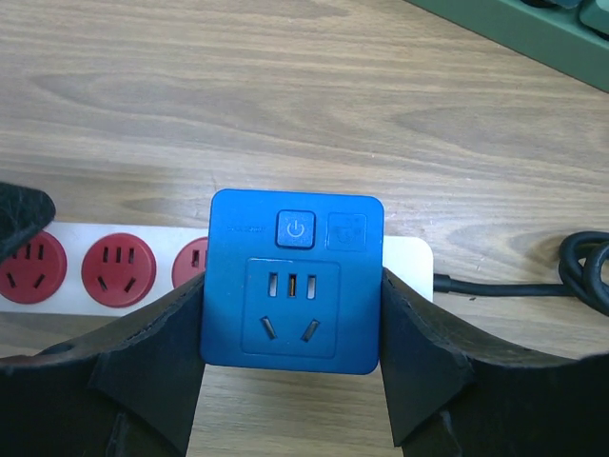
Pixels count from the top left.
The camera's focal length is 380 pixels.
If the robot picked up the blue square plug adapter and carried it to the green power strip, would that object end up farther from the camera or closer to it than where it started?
farther
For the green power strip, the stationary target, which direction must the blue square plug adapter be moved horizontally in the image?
right
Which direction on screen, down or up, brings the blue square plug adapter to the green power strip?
up
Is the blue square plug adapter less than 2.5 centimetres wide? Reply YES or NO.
NO.
